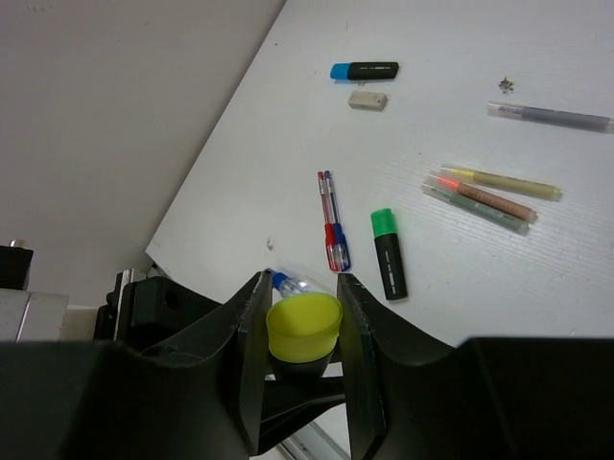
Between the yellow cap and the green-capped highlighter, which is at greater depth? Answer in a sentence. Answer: Measured from the camera, the farther of the yellow cap and the green-capped highlighter is the green-capped highlighter.
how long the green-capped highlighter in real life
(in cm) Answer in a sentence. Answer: The overall length of the green-capped highlighter works out to 10.6 cm.
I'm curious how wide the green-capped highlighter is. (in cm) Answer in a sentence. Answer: The estimated width of the green-capped highlighter is 2.5 cm.
